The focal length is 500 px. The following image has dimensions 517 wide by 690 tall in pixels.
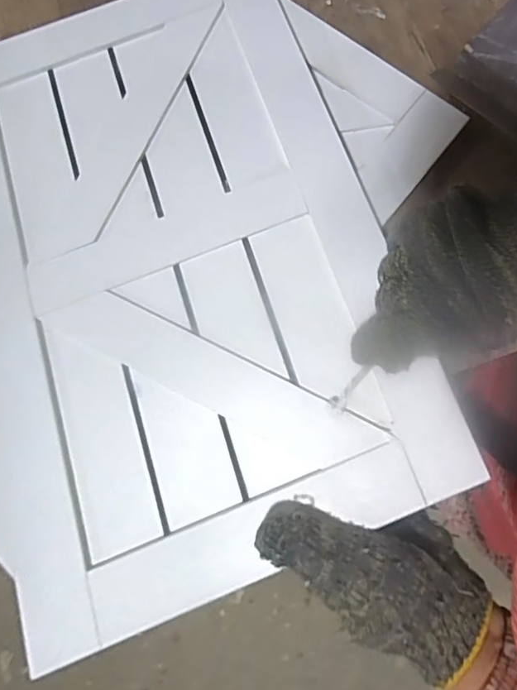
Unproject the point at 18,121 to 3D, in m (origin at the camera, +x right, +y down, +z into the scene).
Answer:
(-0.183, -0.178, 0.379)

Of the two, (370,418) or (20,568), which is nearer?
(370,418)

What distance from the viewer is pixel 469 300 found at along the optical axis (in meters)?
0.228

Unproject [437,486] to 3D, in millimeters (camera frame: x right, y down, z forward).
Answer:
(107, 75, 310)

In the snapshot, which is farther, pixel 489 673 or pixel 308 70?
pixel 308 70

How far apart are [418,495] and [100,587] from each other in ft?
0.615

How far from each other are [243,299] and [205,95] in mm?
158

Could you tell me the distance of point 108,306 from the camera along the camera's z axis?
35.2 centimetres

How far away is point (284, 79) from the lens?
0.338 meters

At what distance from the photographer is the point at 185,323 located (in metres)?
0.345

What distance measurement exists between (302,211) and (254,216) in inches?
1.33

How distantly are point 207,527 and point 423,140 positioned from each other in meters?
0.287

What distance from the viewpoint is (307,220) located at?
1.082 ft

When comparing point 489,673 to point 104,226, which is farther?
point 104,226

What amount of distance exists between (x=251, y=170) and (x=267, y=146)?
2.1 cm

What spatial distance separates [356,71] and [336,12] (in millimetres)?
74

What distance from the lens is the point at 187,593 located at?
0.334m

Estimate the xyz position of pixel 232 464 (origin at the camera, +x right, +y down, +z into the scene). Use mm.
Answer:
(-11, 62, 335)

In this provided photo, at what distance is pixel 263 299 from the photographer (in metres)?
0.339

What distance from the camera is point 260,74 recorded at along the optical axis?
34.0 centimetres

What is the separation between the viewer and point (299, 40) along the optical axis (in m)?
0.342
